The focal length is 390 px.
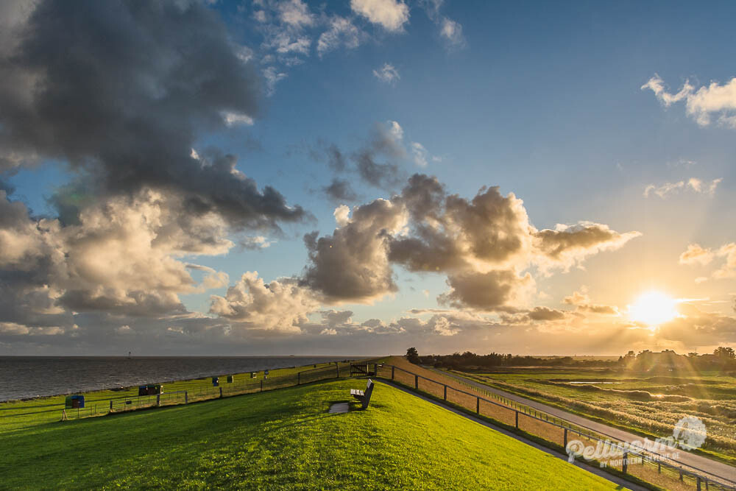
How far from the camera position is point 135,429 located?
22328 millimetres

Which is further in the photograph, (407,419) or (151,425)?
(151,425)

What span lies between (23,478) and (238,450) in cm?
851

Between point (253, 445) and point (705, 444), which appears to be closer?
point (253, 445)

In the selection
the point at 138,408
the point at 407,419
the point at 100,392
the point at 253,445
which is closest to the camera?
the point at 253,445

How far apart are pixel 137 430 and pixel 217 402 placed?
35.7 feet

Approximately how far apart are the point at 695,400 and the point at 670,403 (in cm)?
804

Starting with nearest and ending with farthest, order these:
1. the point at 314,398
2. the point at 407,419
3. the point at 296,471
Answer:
1. the point at 296,471
2. the point at 407,419
3. the point at 314,398

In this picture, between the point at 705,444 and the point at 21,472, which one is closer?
the point at 21,472

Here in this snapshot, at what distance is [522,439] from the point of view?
22.3m

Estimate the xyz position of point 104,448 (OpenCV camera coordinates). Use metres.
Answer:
(-12.15, 9.38, 18.20)

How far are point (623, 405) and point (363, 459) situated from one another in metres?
72.0

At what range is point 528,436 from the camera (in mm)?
22875

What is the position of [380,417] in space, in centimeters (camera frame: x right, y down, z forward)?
(57, 758, 1742)

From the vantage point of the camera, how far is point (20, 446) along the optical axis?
838 inches

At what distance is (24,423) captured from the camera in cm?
3266

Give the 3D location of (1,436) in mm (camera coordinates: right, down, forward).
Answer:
(-23724, 12326, 25500)

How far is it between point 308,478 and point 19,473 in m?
13.3

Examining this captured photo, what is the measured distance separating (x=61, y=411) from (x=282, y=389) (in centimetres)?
2909

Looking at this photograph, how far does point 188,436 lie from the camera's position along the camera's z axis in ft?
59.2

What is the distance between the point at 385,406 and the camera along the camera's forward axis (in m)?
20.1

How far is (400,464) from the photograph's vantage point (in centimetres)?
1174

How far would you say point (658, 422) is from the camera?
47188mm
